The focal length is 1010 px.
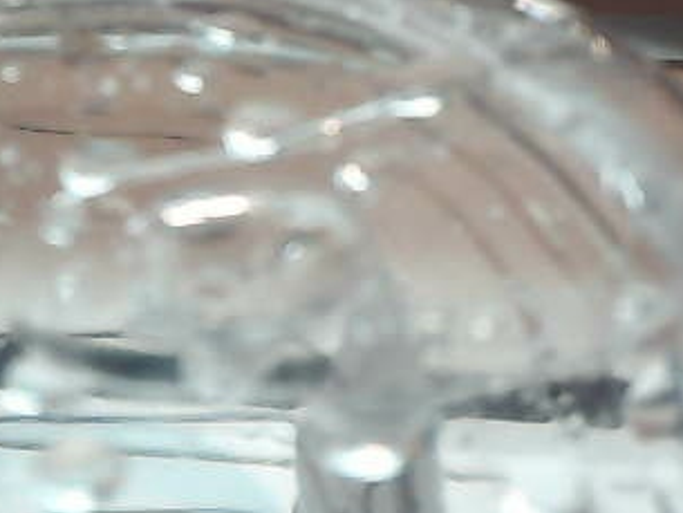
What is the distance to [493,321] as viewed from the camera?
23.4 centimetres

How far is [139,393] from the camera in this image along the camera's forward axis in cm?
21.1

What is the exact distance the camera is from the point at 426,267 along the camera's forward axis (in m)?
0.245

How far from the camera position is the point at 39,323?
222 millimetres

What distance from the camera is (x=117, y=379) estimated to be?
0.699 ft
